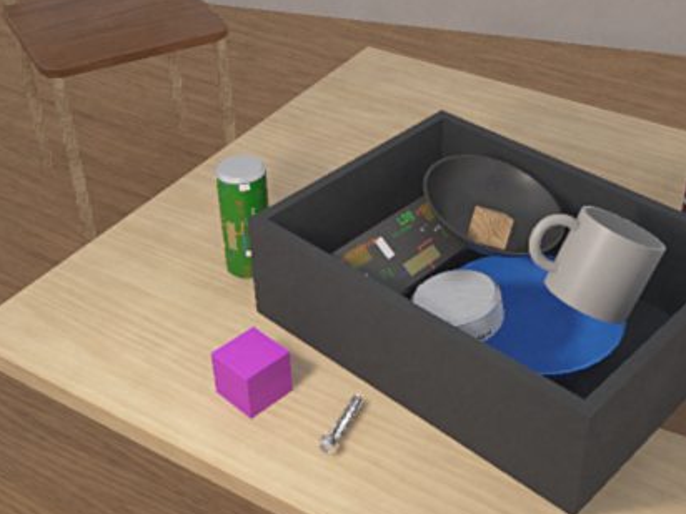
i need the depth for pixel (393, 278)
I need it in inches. 39.9 in
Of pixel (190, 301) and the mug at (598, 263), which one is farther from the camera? pixel (190, 301)
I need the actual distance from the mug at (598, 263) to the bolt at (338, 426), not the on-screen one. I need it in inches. 11.0 in
